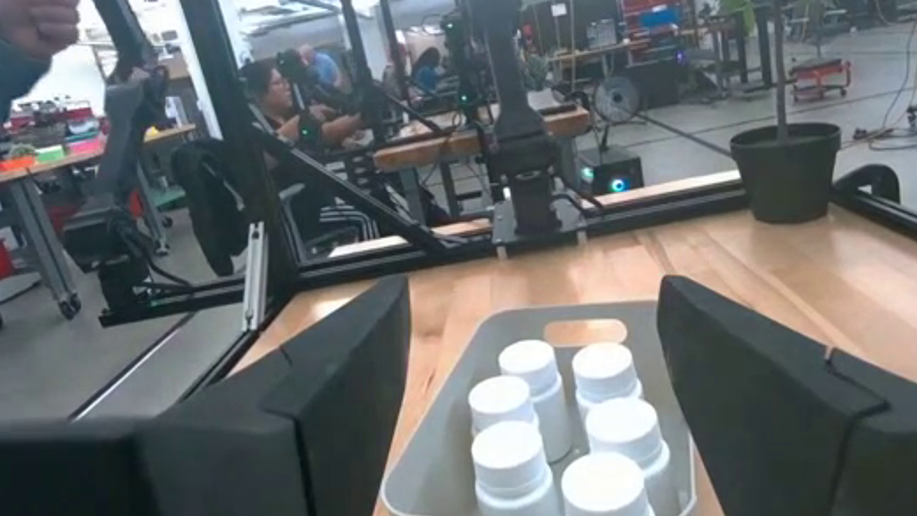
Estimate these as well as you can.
Along the approach direction, how far is the bottles seen at (x=562, y=423) past the fingertips in cm? Leave out the unit. 20.3
In the wrist camera's image, what's the vertical gap between the bottles seen at (x=562, y=423) and the gripper's pointing direction in cm? 20.2 down
Compared with the jaws, is the bottles seen at (x=562, y=423) on the left or the right? right
